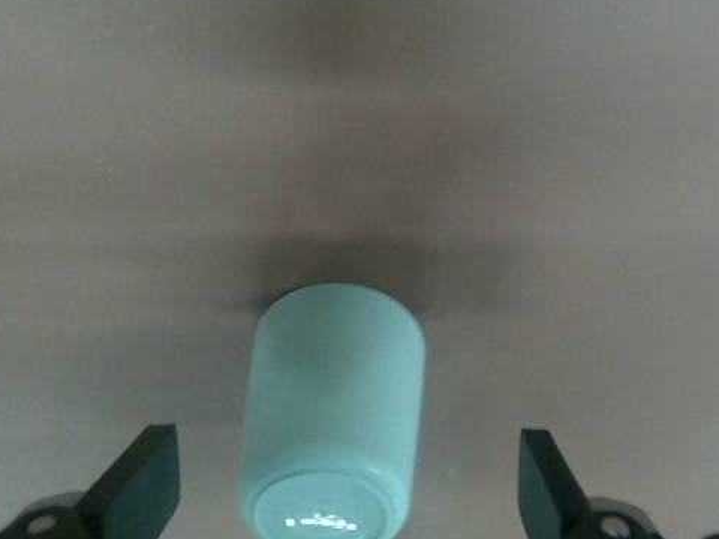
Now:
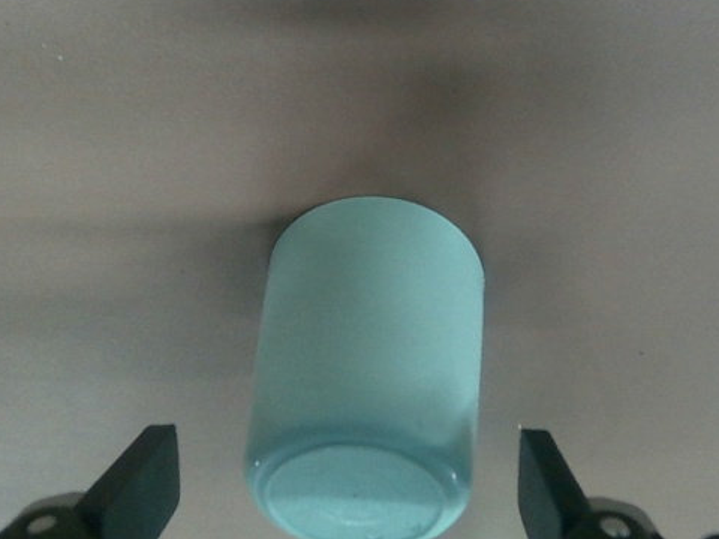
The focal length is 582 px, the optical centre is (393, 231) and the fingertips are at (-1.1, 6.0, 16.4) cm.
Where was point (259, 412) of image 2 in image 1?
[252, 444]
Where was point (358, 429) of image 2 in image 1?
[328, 460]
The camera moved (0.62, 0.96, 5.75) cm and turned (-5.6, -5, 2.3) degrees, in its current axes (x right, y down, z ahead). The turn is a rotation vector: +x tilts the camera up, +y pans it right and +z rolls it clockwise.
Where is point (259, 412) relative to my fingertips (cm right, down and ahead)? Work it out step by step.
Same point in image 1: (252, 444)
Lens distortion: small
Corrected for the turn = (252, 444) rotated by (5.6, 5, -2.3) degrees = (315, 383)
Shift in x = 315 − 259 = 56 px
Pixels from centre = 315 − 393 = -78 px
Depth = (focal length × move right − pixels from centre × move ahead) / shift = (582 × 0.62 − (-78) × 5.75) / 56 = (360.84 − (-448.5)) / 56 = 809.34 / 56 = 14.5 cm
Right of the camera = (x − centre x) × depth / focal length = (259 − 393) × 14.5 / 582 = -3.3 cm
Down from the camera = (y − centre y) × depth / focal length = (412 − 231) × 14.5 / 582 = 4.5 cm
Offset = (right, down, depth) − fingertips = (-3.3, 4.5, 14.5) − (-1.1, 6.0, 16.4) = (-2.2, -1.5, -1.9) cm
Between the fingers? maybe
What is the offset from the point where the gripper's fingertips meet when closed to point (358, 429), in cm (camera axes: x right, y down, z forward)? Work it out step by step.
Same point in image 1: (328, 460)
Lens distortion: small
Corrected for the turn = (328, 460) rotated by (5.6, 5, -2.3) degrees = (388, 397)
Shift in y = 397 − 429 = -32 px
Pixels from centre = 397 − 231 = 166 px
Depth = (focal length × move down − pixels from centre × move ahead) / shift = (582 × 0.96 − 166 × 5.75) / (-32) = (558.72 − 954.5) / (-32) = -395.78 / (-32) = 12.4 cm
Right of the camera = (x − centre x) × depth / focal length = (358 − 393) × 12.4 / 582 = -0.7 cm
Down from the camera = (y − centre y) × depth / focal length = (429 − 231) × 12.4 / 582 = 4.2 cm
Offset = (right, down, depth) − fingertips = (-0.7, 4.2, 12.4) − (-1.1, 6.0, 16.4) = (0.4, -1.8, -4.0) cm
Between the fingers? no
